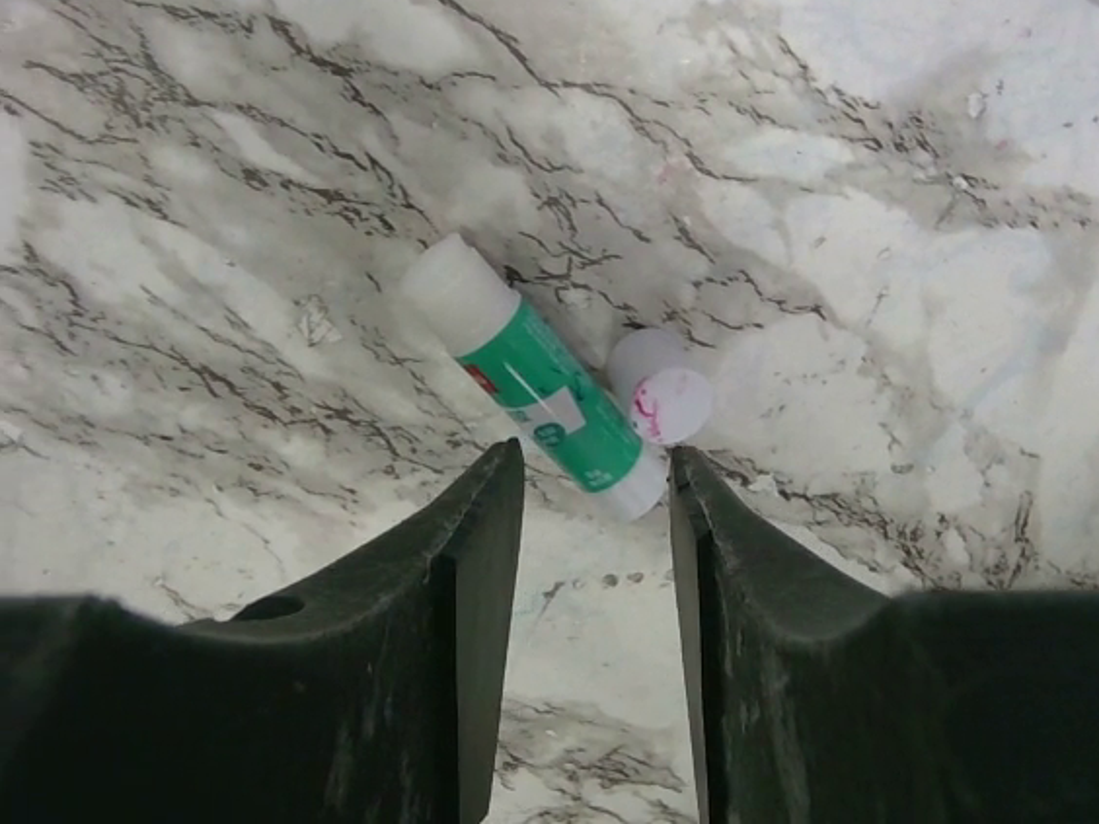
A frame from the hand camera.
<question>The green glue stick @ (478, 316) — how long is it?
[A] 0.24 metres
[B] 0.17 metres
[C] 0.08 metres
[D] 0.11 metres</question>
<answer>C</answer>
<question>What's the distance from my viewpoint to the green glue stick @ (478, 316)?
[A] 0.10 metres
[B] 0.24 metres
[C] 0.15 metres</question>
<answer>C</answer>
<question>Jaw opening for the green glue stick @ (478, 316)?
[A] 0.02 metres
[B] 0.04 metres</question>
<answer>A</answer>
